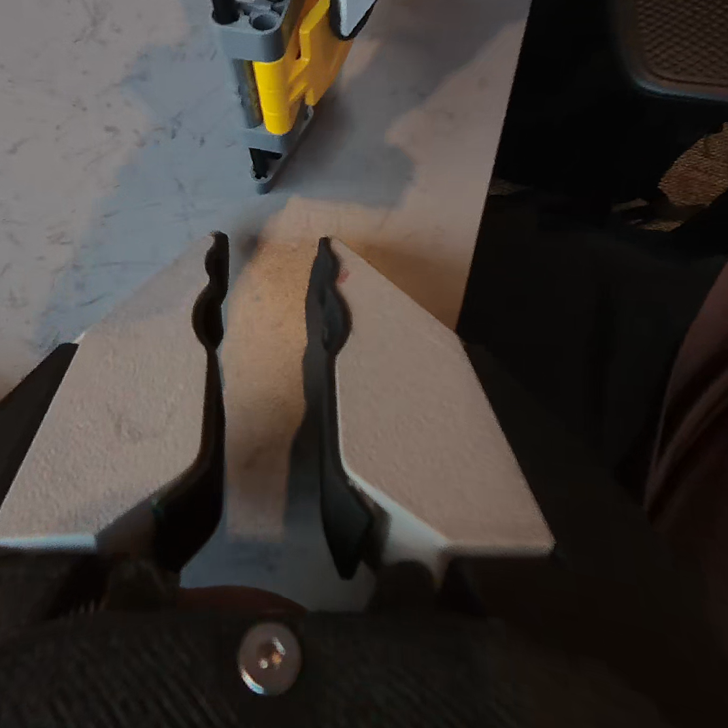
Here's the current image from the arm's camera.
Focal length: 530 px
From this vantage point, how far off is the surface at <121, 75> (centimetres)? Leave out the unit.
15.0

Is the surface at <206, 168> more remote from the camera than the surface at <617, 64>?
No.

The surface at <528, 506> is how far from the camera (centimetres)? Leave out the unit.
7.5

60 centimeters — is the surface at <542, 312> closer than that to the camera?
Yes.

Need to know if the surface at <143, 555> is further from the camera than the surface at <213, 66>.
No.

